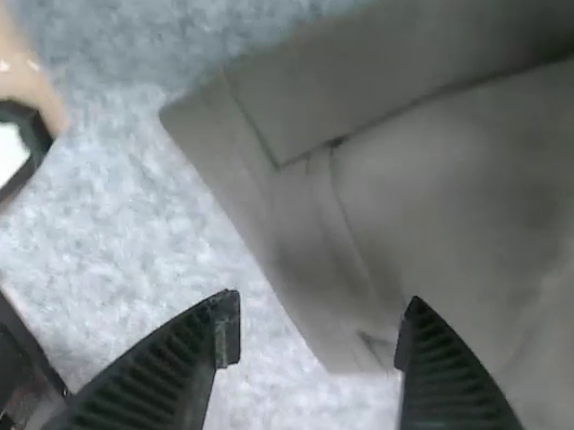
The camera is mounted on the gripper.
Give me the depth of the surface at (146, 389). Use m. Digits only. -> 0.092
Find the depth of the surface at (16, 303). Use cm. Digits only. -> 18.1
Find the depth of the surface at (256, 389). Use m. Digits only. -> 0.204
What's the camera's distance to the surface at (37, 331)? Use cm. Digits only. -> 19.1
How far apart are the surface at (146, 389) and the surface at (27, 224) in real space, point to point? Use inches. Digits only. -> 3.6
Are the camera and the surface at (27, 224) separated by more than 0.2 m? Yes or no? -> no
